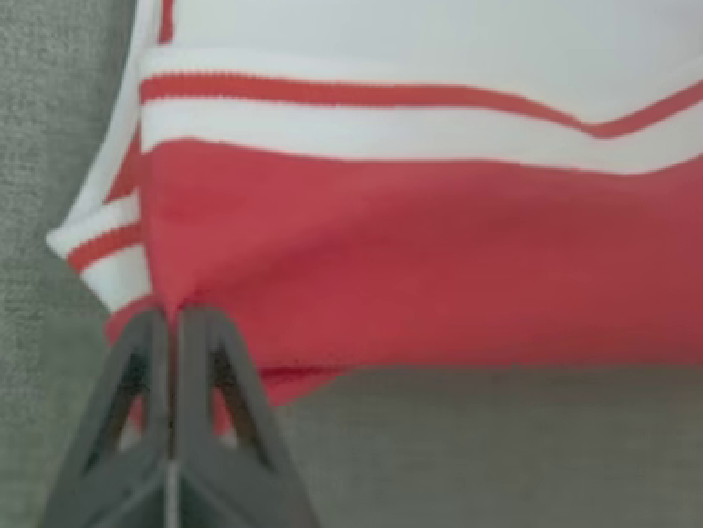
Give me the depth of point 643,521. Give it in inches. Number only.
7.5
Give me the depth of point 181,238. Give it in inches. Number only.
4.7
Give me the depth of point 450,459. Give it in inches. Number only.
6.7
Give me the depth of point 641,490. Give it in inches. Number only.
7.6
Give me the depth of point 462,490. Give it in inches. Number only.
6.7
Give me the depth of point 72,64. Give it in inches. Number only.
6.2
